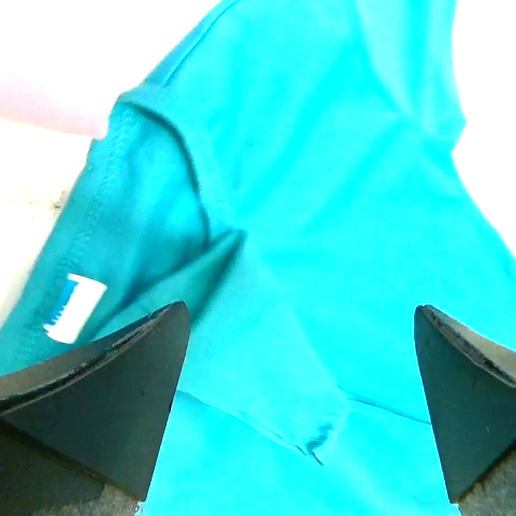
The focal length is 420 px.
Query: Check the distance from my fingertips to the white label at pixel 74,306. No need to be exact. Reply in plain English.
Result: Roughly 10cm.
